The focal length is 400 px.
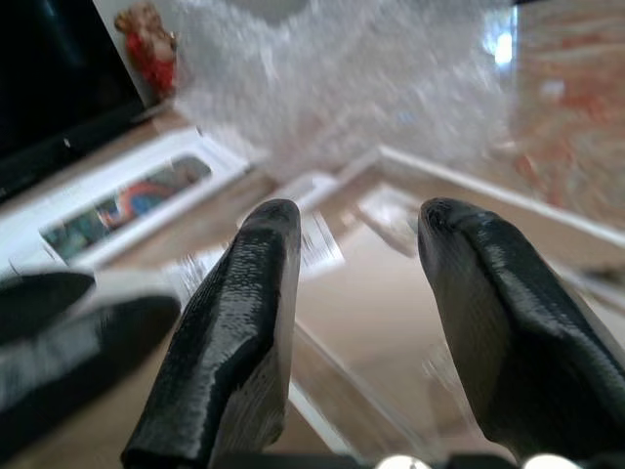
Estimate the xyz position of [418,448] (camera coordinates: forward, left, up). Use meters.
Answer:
(0.103, -0.028, -0.057)

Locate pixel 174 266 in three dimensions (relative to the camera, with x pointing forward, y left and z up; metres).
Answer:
(0.209, 0.072, -0.020)

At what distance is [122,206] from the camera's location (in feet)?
0.933

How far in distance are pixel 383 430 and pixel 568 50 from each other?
41.3 cm

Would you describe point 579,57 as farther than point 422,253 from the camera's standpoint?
Yes

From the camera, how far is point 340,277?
6.39 inches

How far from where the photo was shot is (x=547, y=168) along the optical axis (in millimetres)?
210

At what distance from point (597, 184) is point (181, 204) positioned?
25.3 centimetres

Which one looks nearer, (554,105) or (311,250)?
(311,250)

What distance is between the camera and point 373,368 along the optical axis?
126 mm

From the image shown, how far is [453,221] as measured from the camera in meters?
0.078

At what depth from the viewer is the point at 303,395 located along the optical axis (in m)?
0.126

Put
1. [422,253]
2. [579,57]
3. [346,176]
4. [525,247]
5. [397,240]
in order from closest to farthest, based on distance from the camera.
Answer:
[525,247]
[422,253]
[397,240]
[346,176]
[579,57]

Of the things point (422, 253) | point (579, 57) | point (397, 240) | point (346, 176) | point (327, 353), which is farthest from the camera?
point (579, 57)

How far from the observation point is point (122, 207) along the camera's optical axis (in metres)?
0.284

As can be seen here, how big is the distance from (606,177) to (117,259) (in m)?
0.274

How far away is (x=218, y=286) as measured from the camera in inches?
2.40

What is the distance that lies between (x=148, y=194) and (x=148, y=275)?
102 mm

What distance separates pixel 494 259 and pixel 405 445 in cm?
6.6

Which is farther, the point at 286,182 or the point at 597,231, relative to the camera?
the point at 286,182

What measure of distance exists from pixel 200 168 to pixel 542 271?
28.4 cm

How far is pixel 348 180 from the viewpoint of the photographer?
21.0cm

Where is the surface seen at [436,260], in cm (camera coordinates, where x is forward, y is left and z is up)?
(9.0, -2.8, -0.7)
